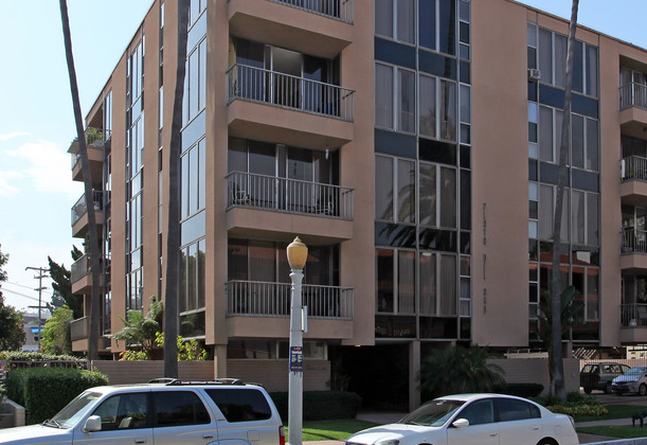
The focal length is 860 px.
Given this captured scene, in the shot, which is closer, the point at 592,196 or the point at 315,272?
the point at 315,272

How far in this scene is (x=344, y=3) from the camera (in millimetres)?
24585

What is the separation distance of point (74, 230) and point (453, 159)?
22237 millimetres

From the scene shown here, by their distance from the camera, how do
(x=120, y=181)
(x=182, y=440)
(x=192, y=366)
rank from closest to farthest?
1. (x=182, y=440)
2. (x=192, y=366)
3. (x=120, y=181)

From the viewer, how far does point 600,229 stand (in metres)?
30.6

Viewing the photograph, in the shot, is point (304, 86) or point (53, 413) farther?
point (304, 86)

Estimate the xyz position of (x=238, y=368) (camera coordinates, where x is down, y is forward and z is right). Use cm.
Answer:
(377, 2265, -219)

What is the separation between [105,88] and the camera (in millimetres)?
39997

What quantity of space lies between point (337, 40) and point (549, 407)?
1207 cm

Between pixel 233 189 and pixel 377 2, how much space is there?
768 cm

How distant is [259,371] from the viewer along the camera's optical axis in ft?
75.2

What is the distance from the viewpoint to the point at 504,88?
2801 cm

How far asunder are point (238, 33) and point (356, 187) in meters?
5.36

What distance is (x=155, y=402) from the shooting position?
38.2 feet

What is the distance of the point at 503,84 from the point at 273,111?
927 cm

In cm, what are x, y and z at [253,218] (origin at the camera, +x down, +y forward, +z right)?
(-10, 2190, -177)

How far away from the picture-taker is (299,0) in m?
23.8

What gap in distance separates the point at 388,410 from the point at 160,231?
9.22m

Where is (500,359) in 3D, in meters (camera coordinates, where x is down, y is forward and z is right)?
(4.31, 27.23, 5.58)

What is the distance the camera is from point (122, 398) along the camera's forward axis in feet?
37.5

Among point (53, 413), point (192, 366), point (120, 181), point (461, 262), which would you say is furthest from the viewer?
point (120, 181)

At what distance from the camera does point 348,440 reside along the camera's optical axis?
14233mm

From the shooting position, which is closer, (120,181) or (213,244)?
(213,244)
